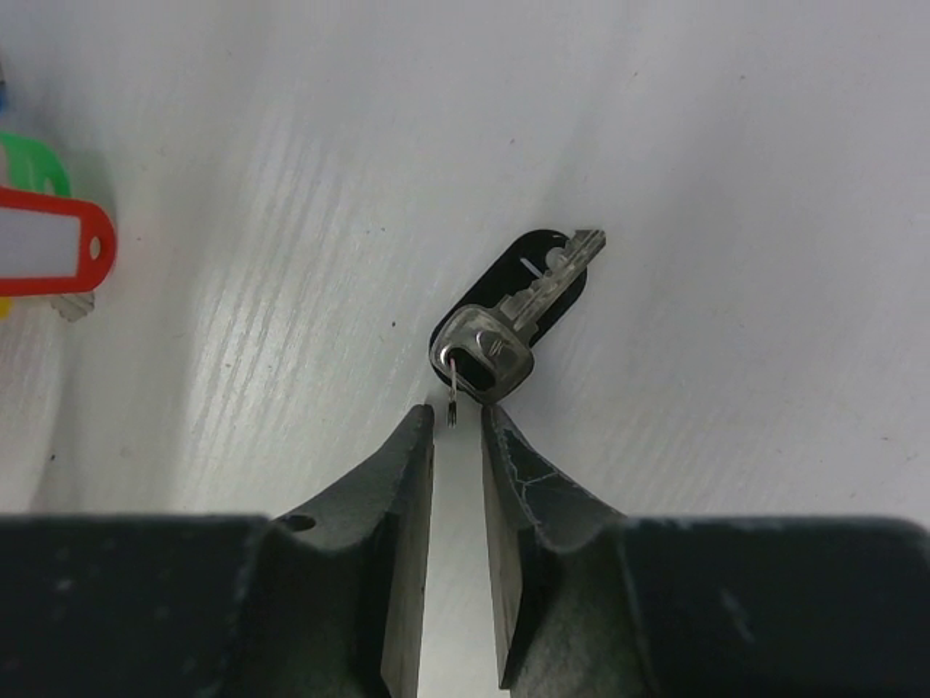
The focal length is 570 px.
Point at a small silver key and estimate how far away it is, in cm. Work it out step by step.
Pixel: (486, 341)
Edges: (459, 384), (578, 232)
Size in the image = √((578 − 459)² + (384 − 232)²) = 193 px
Actual size ≈ 4.9 cm
Distance = focal length × actual size ÷ size in the image = 570 × 4.9 ÷ 193 = 14.5 cm
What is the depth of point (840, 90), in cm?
13.7
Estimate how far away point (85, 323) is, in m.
0.15
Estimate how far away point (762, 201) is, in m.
0.14
